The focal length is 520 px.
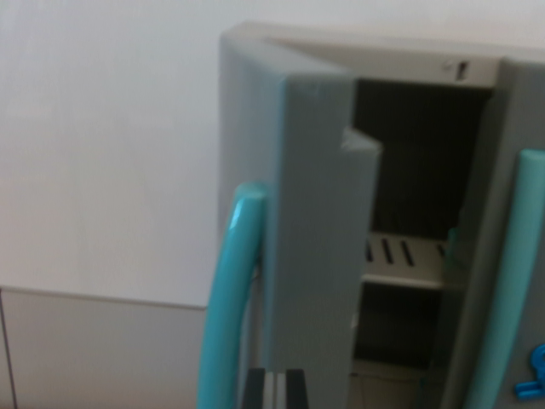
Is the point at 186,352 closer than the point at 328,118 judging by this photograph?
No

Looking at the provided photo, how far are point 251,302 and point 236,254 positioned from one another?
0.114 feet

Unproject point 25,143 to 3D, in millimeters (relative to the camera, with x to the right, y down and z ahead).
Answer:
(-278, -74, 581)

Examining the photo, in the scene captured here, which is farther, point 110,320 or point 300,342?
point 110,320

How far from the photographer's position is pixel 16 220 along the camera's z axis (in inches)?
24.14

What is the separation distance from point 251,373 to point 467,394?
301 mm

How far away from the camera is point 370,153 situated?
22.4cm

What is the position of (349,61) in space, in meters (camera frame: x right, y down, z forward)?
(0.048, -0.098, 0.345)

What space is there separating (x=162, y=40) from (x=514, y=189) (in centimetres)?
37.5

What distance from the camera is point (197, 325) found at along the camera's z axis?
0.666 m

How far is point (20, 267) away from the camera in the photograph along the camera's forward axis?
24.99 inches

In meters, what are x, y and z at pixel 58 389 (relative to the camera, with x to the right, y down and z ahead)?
(-0.289, 0.238, 0.698)

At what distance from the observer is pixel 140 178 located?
0.594 meters

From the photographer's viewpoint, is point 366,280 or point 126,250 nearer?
point 366,280

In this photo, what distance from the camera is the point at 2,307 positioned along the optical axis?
0.654m

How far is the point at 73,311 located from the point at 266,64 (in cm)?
52.8

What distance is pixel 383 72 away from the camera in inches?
13.76

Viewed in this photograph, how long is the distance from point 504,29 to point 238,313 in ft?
1.453

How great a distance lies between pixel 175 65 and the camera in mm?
548

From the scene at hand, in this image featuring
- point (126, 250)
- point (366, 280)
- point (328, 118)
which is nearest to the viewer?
point (328, 118)

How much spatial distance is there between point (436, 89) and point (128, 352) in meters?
0.510

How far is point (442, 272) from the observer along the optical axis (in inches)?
17.49

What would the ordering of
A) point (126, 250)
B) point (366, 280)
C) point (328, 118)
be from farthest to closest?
point (126, 250), point (366, 280), point (328, 118)
